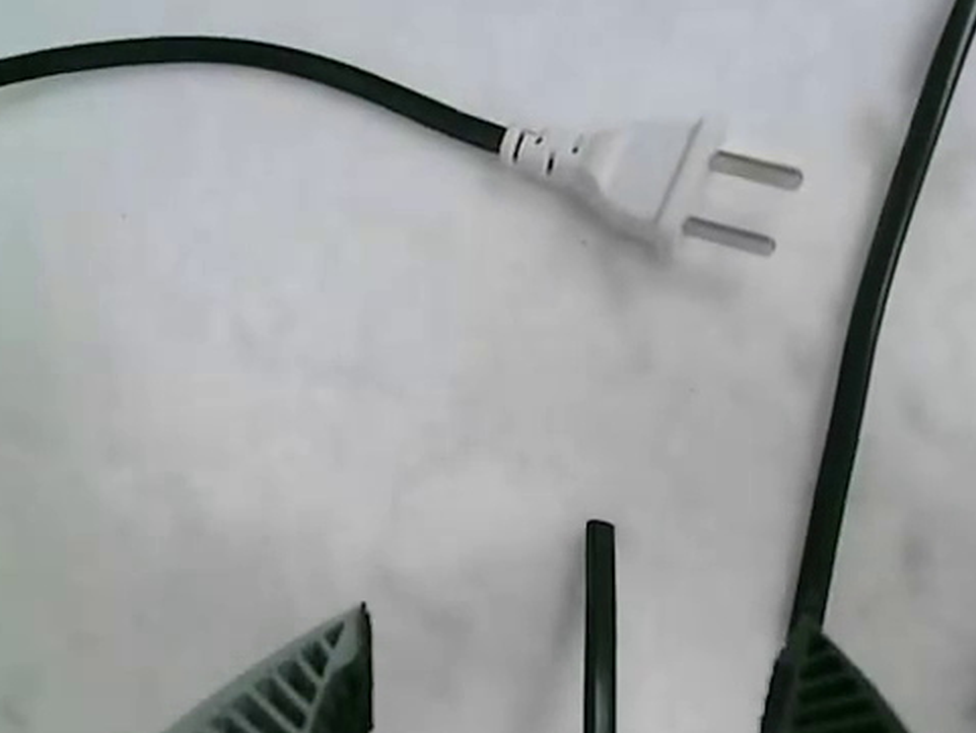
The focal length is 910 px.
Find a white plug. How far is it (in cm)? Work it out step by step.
Location: (638, 175)
Opposite edges: (649, 242), (653, 122)
Size in the image = √((653 − 649)² + (242 − 122)²) = 120 px
True size ≈ 2.1 cm
Distance from the camera = focal length × true size ÷ size in the image = 910 × 2.1 ÷ 120 = 15.9 cm
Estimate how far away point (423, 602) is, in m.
0.170
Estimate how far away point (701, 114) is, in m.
0.175
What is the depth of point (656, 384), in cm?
16.8
